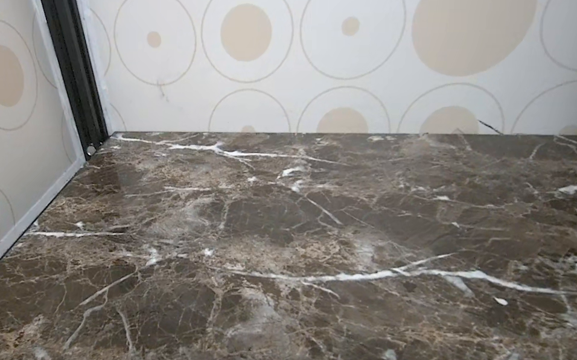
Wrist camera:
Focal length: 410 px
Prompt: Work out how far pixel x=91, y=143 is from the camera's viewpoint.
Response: 51.4 centimetres.

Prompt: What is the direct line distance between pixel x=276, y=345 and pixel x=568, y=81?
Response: 41.1 centimetres.

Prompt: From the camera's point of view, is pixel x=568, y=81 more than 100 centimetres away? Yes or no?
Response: No.

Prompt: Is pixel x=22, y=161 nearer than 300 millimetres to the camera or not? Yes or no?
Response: No.

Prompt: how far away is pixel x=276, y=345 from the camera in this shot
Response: 24.3 centimetres.

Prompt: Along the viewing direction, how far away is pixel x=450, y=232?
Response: 33.6 centimetres.

